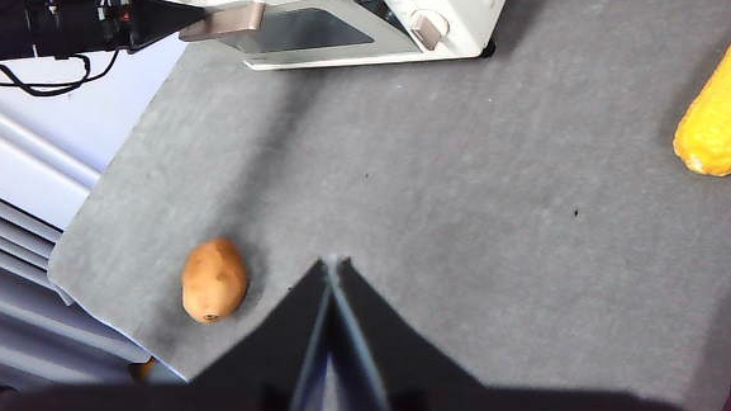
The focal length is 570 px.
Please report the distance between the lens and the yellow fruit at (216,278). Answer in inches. 22.1
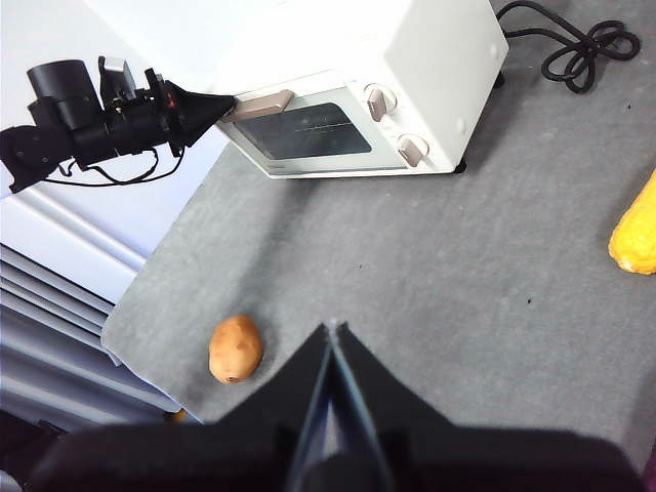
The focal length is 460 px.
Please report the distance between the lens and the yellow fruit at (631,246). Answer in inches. 14.4
